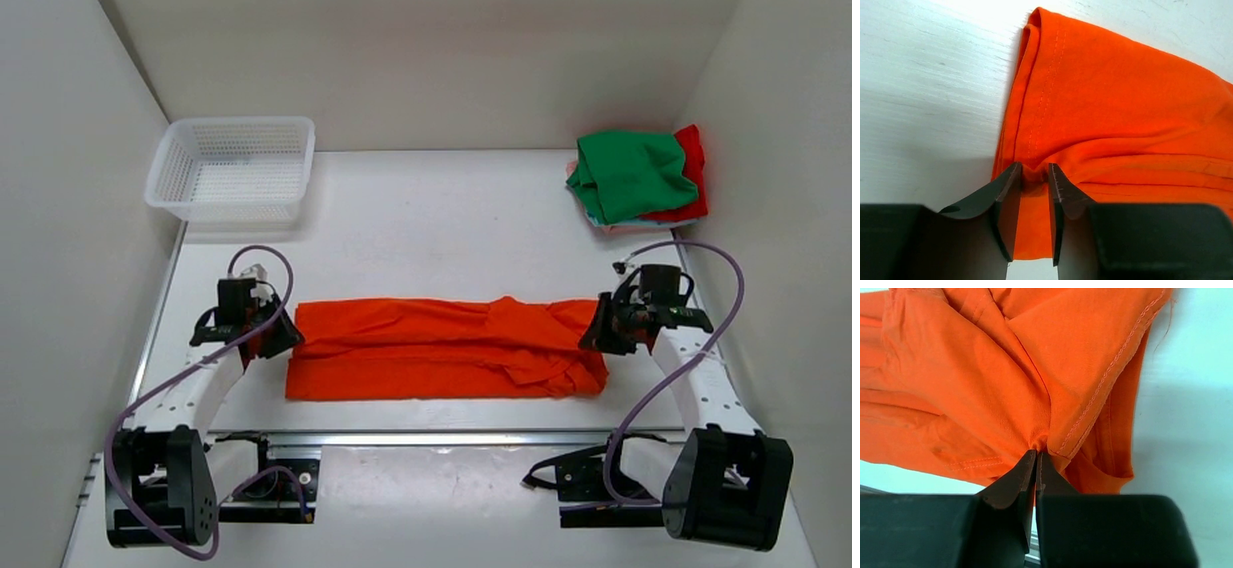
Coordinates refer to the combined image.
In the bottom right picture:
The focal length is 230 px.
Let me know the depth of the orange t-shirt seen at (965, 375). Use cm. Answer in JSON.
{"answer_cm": 18.5}
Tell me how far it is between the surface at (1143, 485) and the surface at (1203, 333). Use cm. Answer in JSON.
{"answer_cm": 12.3}
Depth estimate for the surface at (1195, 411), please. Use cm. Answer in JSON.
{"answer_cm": 16.2}
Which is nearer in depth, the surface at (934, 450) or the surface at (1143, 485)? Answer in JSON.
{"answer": "surface at (1143, 485)"}
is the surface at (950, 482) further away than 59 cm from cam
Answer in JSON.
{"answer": false}
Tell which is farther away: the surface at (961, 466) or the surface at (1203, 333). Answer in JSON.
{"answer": "surface at (961, 466)"}
